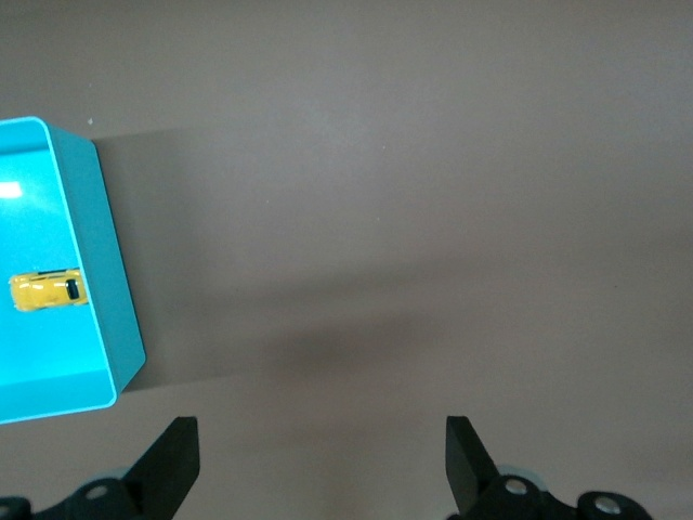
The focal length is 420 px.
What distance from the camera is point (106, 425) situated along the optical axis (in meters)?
0.594

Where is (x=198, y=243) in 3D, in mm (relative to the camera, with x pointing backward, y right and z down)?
(-550, -199, -28)

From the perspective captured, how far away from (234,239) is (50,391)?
307 millimetres

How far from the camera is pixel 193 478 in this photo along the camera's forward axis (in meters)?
0.144

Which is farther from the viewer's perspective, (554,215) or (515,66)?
(554,215)

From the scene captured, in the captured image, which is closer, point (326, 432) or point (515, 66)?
point (515, 66)

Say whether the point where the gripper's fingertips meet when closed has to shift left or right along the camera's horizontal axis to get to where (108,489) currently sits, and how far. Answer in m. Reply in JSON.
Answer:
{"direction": "left", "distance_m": 0.050}

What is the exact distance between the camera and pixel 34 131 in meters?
0.456

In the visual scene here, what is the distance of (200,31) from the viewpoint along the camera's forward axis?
50.2cm

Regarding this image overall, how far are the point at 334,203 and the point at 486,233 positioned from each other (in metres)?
0.209

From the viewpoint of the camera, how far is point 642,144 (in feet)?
1.803

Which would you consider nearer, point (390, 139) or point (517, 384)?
point (390, 139)

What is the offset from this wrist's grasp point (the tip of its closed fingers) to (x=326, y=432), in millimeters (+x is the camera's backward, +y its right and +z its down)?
(-445, -24, 182)

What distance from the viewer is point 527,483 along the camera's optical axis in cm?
10.3

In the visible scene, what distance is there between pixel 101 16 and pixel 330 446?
0.634m

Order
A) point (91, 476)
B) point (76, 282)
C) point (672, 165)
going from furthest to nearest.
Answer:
point (91, 476)
point (672, 165)
point (76, 282)

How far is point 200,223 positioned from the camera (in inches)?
21.49

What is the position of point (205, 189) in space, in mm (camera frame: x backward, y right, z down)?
(-538, -186, -97)

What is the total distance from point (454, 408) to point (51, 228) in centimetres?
60.2

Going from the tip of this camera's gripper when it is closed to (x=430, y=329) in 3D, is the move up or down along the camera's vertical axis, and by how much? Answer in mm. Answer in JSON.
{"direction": "down", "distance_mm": 29}

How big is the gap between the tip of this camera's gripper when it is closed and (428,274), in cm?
42.6

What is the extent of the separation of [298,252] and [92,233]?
0.240 meters

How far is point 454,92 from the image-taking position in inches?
20.78

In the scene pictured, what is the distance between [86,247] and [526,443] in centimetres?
64.8

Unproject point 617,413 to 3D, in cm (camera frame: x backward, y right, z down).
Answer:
(-62.4, 40.2, 22.3)

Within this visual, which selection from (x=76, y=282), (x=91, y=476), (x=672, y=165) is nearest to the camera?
(x=76, y=282)

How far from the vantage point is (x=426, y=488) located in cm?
63.4
